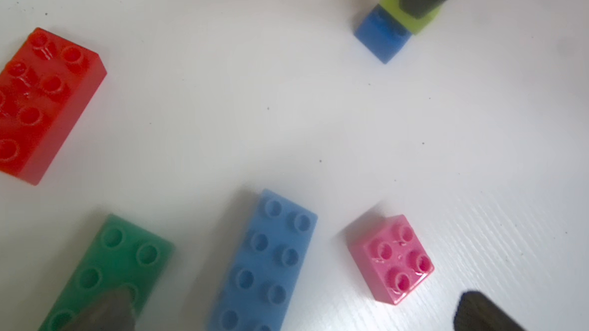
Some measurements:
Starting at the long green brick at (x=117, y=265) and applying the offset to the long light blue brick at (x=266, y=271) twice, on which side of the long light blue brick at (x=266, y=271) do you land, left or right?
right
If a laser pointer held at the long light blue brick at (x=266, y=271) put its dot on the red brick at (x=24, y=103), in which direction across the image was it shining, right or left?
left
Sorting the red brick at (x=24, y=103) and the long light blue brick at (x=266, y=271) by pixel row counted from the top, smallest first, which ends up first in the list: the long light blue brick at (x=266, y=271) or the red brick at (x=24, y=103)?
the red brick
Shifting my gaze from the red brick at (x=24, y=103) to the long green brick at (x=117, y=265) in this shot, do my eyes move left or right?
right
